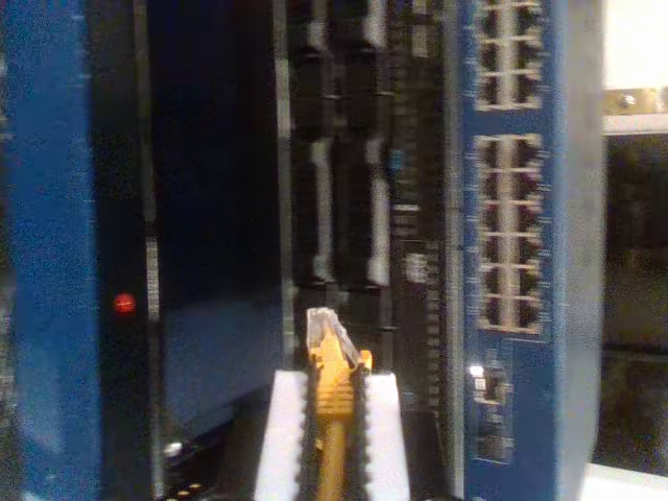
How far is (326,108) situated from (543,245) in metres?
0.118

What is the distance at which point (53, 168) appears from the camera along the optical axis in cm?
34.6

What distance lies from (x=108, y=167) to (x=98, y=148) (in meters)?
0.012

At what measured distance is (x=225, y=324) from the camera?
0.459 metres

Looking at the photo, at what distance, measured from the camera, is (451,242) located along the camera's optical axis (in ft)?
0.946

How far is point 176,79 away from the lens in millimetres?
391

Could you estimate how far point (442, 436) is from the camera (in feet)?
0.984

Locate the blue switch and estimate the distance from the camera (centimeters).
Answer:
(522,251), 28.5 centimeters

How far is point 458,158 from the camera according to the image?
0.953 ft

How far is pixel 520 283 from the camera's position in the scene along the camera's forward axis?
11.27 inches

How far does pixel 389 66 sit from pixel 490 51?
0.044 metres

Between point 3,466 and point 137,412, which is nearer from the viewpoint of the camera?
point 3,466

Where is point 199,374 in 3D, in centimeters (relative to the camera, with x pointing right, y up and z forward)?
(-9.6, -8.6, 43.4)

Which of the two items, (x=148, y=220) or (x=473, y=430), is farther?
(x=148, y=220)

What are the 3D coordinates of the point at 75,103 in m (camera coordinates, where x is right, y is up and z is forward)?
(-0.148, 0.081, 0.358)

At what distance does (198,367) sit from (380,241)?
0.196 m

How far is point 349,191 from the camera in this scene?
302 mm

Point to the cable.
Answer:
(331, 401)
